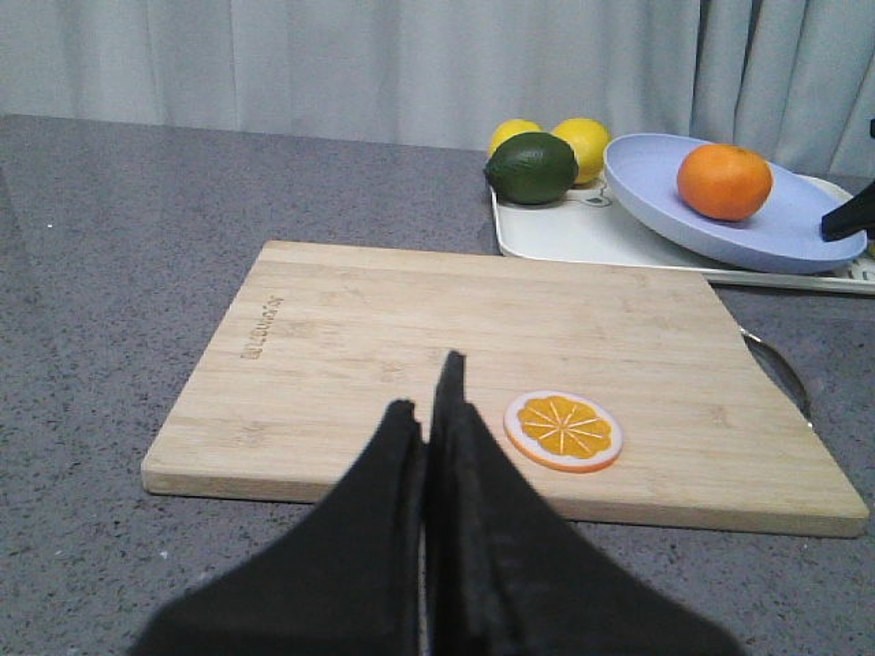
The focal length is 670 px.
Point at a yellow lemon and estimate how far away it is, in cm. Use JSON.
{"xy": [588, 137], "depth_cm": 66.6}
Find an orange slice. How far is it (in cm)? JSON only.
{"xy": [561, 429], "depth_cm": 33.1}
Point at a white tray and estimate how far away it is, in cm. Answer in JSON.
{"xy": [588, 228], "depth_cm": 60.4}
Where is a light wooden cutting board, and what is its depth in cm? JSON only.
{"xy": [332, 331], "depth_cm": 40.1}
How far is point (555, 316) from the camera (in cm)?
43.4
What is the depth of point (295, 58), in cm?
74.5
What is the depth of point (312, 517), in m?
0.08
